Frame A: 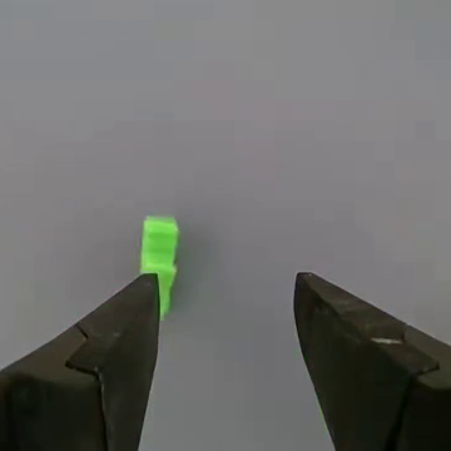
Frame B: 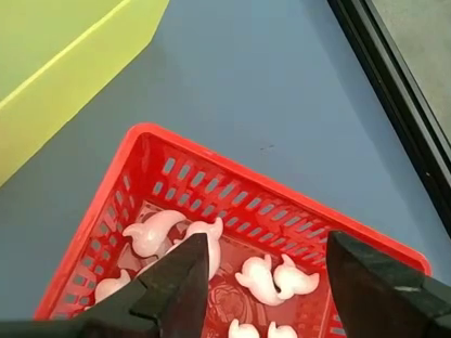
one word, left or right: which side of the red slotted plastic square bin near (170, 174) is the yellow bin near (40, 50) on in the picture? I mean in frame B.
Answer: left
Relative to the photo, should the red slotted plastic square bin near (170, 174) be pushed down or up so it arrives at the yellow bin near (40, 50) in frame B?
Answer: up
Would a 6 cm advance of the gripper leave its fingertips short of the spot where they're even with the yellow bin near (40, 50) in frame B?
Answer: Yes.
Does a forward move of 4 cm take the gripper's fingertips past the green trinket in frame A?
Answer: Yes.
